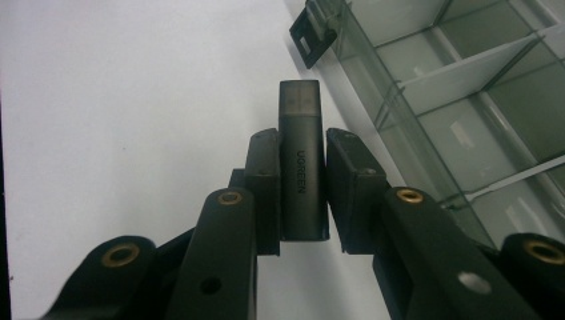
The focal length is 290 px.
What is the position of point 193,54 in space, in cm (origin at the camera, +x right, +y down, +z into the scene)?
(-5.4, -6.5, 17.9)

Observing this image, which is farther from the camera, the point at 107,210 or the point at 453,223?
the point at 107,210

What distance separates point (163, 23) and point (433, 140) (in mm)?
179

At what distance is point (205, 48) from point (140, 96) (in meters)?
0.049

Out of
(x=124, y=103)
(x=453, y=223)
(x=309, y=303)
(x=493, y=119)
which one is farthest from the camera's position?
(x=124, y=103)

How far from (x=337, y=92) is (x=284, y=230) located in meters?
0.097

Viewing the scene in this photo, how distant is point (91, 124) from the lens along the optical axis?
0.550ft

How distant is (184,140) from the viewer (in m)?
0.160

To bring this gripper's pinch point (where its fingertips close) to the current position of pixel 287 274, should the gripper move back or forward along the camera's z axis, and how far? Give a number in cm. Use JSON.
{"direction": "forward", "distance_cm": 2.1}

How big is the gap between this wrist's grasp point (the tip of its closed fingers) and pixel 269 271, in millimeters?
52

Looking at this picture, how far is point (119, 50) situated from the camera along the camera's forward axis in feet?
0.603

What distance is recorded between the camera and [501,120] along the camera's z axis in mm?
147

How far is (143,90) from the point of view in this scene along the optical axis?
17.3 centimetres

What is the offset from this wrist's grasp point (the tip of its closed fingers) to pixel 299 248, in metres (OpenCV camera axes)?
(-0.001, 0.035, 0.024)

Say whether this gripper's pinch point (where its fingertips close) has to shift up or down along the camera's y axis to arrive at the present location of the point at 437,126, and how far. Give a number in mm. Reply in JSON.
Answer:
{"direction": "up", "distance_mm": 24}

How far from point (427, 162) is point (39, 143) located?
20.3 cm

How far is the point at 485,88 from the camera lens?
0.491 feet

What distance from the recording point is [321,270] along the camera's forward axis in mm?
132

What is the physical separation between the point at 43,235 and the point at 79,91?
85 millimetres

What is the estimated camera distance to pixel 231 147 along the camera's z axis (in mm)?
156

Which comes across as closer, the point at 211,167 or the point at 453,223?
the point at 453,223

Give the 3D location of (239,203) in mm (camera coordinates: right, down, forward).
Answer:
(-10, 11, 71)

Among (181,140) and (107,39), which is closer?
(181,140)

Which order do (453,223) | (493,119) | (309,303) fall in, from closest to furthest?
(453,223)
(309,303)
(493,119)

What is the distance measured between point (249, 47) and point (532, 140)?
15.7 cm

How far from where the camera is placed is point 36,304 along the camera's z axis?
0.450ft

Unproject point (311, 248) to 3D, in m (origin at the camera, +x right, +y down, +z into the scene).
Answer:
(0.014, 0.042, 0.136)
